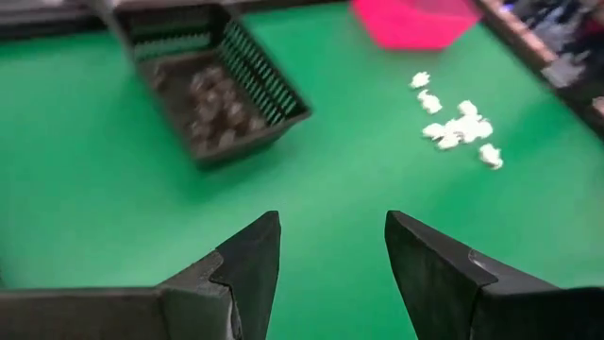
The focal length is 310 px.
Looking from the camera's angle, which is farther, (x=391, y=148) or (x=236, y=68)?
(x=391, y=148)

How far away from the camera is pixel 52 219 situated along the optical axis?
0.666 ft

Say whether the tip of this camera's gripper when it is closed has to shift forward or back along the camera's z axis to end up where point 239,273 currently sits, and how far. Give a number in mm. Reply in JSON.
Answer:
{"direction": "back", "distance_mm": 46}

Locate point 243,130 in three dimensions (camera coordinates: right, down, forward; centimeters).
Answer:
(-5.6, -3.7, 27.7)

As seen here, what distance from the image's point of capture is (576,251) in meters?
0.38

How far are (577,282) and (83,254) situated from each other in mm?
491

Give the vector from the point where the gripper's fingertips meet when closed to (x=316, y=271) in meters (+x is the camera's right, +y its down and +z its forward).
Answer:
(0.000, 0.063, 0.141)

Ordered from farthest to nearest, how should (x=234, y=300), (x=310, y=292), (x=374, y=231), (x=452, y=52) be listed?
(x=452, y=52) → (x=374, y=231) → (x=310, y=292) → (x=234, y=300)

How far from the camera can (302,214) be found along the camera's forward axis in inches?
10.66

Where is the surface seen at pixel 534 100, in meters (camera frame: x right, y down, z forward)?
(0.416, -0.128, 0.548)

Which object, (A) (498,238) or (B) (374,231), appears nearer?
(B) (374,231)

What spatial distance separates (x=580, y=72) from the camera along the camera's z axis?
22.65 inches

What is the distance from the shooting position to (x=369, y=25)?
1.498 feet

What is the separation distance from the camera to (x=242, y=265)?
0.07 meters

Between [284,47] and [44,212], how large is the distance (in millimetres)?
289

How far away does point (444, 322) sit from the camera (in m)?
0.07

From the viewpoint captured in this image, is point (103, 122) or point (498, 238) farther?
point (498, 238)

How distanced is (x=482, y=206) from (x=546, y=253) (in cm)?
9.4

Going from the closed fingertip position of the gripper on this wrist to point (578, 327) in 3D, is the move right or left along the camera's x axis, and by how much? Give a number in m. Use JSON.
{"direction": "right", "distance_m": 0.024}

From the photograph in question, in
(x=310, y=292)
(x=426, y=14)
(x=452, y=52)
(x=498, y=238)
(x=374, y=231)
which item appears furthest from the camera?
(x=452, y=52)

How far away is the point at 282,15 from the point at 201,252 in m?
0.33

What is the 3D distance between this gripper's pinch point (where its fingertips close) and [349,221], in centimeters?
18.0

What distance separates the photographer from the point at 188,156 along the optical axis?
26.0 cm

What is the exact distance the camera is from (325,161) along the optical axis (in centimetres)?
30.9

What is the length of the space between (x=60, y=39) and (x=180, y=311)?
336 mm

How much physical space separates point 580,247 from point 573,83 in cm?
36.9

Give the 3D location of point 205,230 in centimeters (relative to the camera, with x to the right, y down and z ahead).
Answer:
(-7.6, 4.6, 23.5)
